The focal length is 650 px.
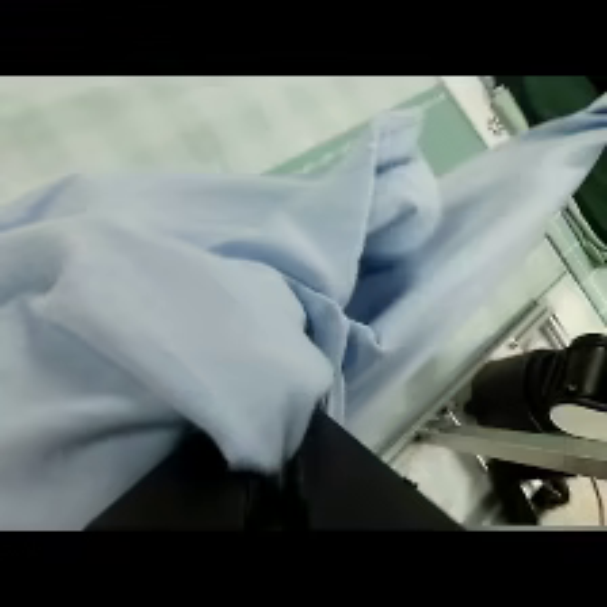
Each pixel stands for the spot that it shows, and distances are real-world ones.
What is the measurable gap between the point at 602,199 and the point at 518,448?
0.536 meters

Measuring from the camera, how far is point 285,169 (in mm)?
717

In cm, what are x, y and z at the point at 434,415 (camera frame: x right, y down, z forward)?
(16.4, 11.0, 70.1)

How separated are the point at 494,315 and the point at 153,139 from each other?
0.447 m

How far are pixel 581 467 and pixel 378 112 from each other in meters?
0.493

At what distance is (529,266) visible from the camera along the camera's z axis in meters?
0.850

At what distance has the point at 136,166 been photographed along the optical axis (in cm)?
63.0

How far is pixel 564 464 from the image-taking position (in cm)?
52.7

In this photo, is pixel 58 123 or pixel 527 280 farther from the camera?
pixel 527 280

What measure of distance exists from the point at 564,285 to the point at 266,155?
44.6cm

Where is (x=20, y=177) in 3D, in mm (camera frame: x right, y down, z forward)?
(-231, -120, 572)

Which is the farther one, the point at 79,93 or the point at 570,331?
the point at 570,331

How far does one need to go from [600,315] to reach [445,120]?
1.108 ft

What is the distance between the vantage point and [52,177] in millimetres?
585

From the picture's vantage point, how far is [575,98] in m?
1.012

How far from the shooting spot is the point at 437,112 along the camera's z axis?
0.866m

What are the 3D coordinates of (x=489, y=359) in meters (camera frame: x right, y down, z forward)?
(0.238, 0.052, 0.752)

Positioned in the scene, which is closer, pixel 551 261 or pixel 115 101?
pixel 115 101

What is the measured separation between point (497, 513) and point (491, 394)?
0.133 m

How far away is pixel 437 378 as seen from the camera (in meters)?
0.726

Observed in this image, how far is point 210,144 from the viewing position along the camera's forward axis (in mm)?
678
